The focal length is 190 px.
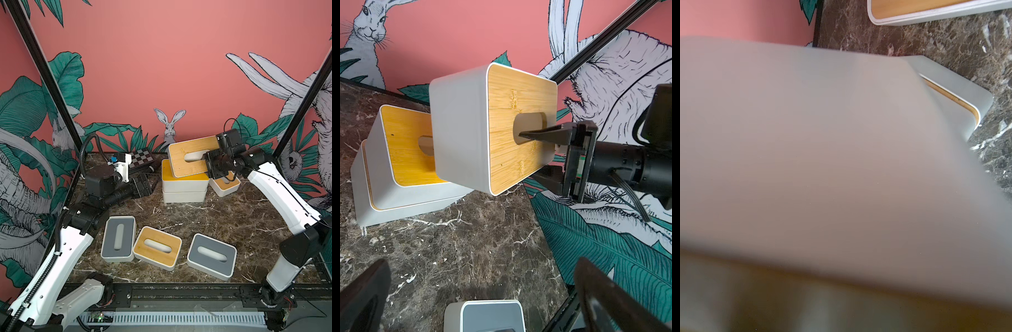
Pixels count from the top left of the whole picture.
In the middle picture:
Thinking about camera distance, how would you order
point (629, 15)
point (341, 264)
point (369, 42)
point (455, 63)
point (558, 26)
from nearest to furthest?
point (341, 264) → point (369, 42) → point (455, 63) → point (558, 26) → point (629, 15)

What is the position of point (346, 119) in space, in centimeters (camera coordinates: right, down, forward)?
(-36.7, -10.0, 38.7)

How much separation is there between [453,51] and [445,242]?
1.638 ft

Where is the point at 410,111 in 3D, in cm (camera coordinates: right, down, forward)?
(-15.9, -8.4, 29.2)

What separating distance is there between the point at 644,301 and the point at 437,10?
990 millimetres

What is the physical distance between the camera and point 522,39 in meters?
0.61

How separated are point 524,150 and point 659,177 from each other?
0.506 ft

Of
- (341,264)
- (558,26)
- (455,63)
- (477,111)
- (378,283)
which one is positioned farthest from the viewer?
(558,26)

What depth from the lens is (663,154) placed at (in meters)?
0.24

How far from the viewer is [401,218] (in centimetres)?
38.0

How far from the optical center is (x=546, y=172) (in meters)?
0.29

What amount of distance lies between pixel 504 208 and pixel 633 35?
710 mm

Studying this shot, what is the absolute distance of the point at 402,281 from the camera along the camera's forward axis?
34.5 cm

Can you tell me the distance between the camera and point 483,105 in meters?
0.18

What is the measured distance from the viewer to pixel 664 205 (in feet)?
0.87

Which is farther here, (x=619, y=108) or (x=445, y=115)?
(x=619, y=108)

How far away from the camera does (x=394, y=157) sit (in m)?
0.24

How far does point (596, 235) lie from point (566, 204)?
5.48 inches

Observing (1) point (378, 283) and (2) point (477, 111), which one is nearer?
(1) point (378, 283)

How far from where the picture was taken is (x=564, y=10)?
0.59 m

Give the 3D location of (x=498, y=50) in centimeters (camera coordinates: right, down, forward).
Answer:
(-2.7, -35.1, 60.4)

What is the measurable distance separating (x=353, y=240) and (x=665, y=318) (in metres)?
0.87

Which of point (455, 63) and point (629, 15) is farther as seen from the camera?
point (629, 15)
